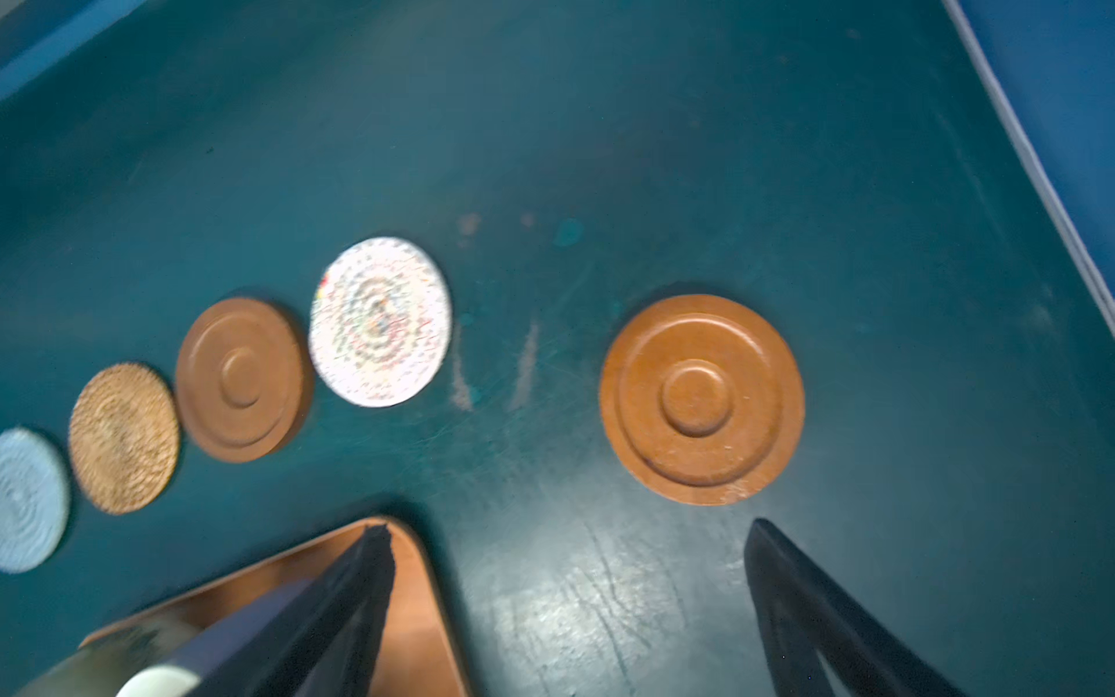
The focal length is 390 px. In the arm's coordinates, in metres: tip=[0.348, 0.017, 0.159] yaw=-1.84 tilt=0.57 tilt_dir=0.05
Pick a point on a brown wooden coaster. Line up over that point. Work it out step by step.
Brown wooden coaster: pixel (702, 395)
Where the gripper would land: (602, 431)
Offset right in the picture ~ 0.057 m
Offset up in the picture ~ 0.019 m
Picture right, in the arm's axes = (cos(yaw), sin(yaw)) = (cos(-1.84), sin(-1.84)) = (-0.266, -0.964)
Picture up, in the arm's axes = (-sin(yaw), cos(yaw)) = (0.964, -0.266)
Move = offset right * picture right + offset up * picture up = 0.057 * (-0.266, -0.964) + 0.019 * (0.964, -0.266) = (0.003, -0.060) m
Goal = tip + move = (0.348, 0.017) + (0.003, -0.060) = (0.351, -0.043) m
Length of the move = sqrt(0.003**2 + (-0.060)**2) = 0.060 m
Already lined up (within 0.02 m)? 0.060 >= 0.02, so no
